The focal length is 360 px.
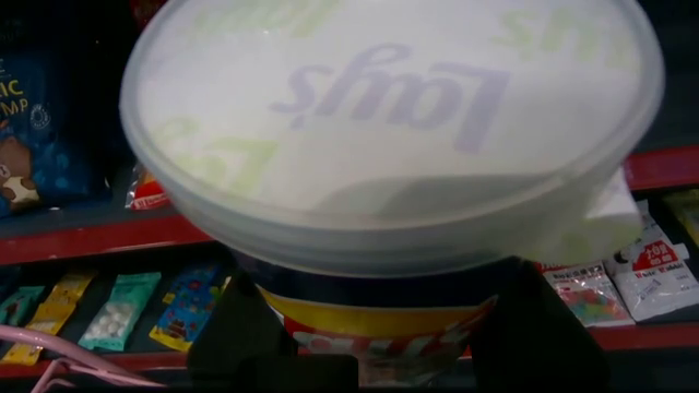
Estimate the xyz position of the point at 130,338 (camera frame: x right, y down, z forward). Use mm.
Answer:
(-552, 332, 873)

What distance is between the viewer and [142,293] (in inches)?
37.05

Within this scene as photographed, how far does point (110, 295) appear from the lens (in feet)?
3.120

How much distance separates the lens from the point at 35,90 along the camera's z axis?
0.526m

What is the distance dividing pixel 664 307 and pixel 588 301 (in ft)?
0.406

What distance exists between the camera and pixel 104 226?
1.617 ft

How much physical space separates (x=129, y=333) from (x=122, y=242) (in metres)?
0.525

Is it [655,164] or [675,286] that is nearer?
[655,164]

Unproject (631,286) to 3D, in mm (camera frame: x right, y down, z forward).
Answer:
(516, 150, 655)

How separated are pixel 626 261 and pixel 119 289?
119.6cm

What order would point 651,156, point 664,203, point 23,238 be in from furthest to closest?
point 664,203 > point 23,238 > point 651,156

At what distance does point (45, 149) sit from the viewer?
0.523 meters

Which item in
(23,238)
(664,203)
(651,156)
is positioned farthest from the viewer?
(664,203)

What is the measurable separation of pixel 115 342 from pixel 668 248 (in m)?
1.217

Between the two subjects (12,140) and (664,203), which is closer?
(12,140)

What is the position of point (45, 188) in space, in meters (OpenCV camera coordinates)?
(-0.460, -0.026, 0.522)

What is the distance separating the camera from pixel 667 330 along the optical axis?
625 mm

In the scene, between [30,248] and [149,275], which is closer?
[30,248]

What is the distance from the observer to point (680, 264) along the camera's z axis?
0.658m

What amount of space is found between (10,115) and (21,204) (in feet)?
0.443

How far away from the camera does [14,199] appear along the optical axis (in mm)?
528

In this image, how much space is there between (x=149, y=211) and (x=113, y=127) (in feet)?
0.912

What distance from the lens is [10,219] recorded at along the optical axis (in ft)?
1.819
